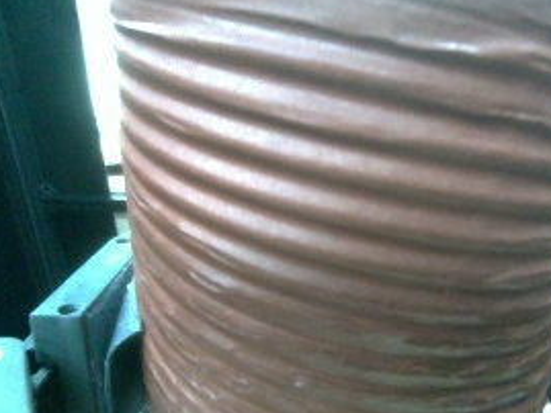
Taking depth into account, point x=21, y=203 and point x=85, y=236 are 20 centimetres apart.
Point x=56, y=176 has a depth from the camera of 134 centimetres.
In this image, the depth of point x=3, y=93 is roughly 122 centimetres.
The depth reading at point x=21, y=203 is 131 centimetres.
